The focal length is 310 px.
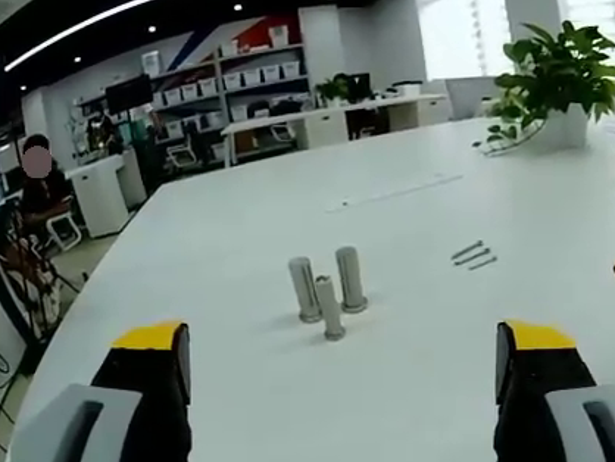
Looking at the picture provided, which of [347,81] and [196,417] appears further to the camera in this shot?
[347,81]

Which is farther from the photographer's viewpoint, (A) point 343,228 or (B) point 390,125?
(B) point 390,125

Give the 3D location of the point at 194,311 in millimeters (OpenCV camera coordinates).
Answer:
(-131, 96, 340)

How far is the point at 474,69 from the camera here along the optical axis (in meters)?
2.955

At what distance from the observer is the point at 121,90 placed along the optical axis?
3.079m

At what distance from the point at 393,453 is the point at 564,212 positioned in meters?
0.415

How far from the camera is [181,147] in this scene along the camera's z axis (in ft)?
14.101

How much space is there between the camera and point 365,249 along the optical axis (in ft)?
1.319

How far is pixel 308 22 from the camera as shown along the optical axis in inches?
186.83

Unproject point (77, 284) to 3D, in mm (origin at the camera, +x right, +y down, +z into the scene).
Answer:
(-1902, 509, 2033)

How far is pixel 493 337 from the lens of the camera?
0.714 feet

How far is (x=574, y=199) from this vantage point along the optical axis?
37.2 centimetres

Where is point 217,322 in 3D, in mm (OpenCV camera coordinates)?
(-97, 100, 316)

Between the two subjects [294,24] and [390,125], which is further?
[294,24]

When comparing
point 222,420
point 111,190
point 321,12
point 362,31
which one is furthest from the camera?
point 362,31

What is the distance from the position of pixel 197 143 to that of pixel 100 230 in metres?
2.101

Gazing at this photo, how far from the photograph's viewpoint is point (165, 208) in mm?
757

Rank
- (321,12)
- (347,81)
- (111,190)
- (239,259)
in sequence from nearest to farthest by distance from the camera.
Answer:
(239,259) < (111,190) < (347,81) < (321,12)

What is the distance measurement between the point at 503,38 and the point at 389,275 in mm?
3411

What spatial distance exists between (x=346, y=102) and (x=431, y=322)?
3.566 metres

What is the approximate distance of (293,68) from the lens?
496.5 cm

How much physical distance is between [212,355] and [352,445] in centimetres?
15.5

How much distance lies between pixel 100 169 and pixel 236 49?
11.289 ft
